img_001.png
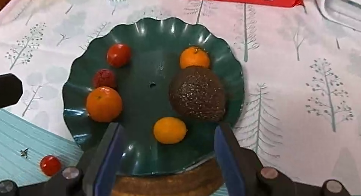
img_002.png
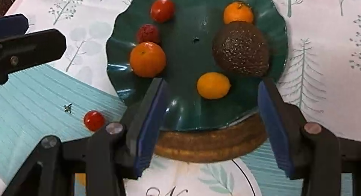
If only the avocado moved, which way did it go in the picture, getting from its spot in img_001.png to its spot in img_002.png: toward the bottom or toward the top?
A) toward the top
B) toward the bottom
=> A)
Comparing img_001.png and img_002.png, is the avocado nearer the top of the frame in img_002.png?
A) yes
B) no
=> A)
